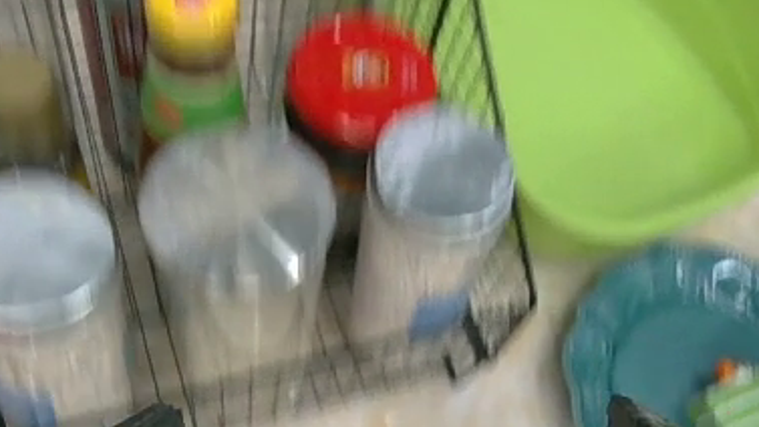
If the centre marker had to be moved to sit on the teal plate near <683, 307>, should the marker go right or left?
right
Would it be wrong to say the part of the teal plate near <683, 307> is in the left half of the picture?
yes
